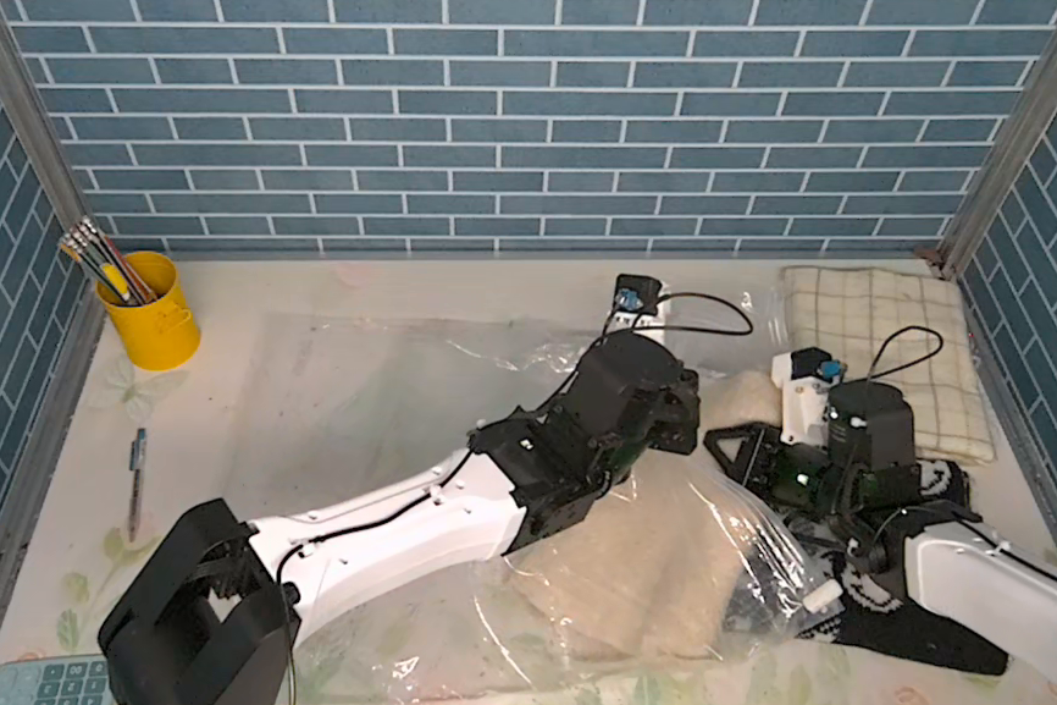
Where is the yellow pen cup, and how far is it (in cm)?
(160, 331), 105.4 cm
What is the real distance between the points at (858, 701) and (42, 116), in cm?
110.2
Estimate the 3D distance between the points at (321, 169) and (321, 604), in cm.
78.5
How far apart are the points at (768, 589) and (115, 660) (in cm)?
50.6
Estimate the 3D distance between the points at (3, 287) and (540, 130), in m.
0.659
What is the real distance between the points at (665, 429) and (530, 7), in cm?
51.1
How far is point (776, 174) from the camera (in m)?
1.155
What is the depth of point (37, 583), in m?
0.934
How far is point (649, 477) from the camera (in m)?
0.975
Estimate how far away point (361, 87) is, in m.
1.060
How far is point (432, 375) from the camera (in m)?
1.090
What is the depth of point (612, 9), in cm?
98.7
